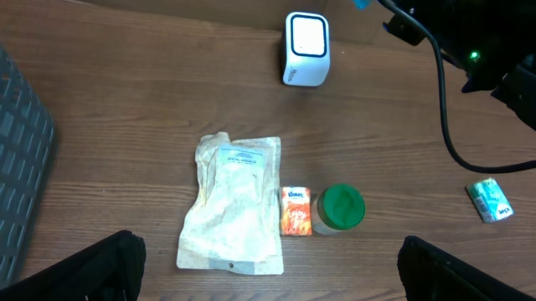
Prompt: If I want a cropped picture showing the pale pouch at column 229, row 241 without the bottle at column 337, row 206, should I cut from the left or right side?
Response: right

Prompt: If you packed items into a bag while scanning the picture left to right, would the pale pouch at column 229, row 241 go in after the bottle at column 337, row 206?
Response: no

